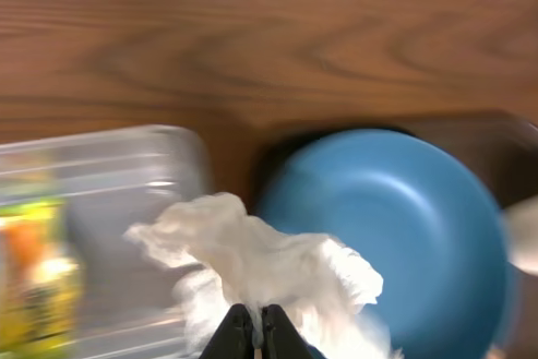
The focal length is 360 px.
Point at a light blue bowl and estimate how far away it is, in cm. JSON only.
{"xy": [372, 189], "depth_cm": 31.4}
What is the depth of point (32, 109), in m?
0.306
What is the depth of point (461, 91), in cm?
35.2
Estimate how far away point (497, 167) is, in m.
0.338
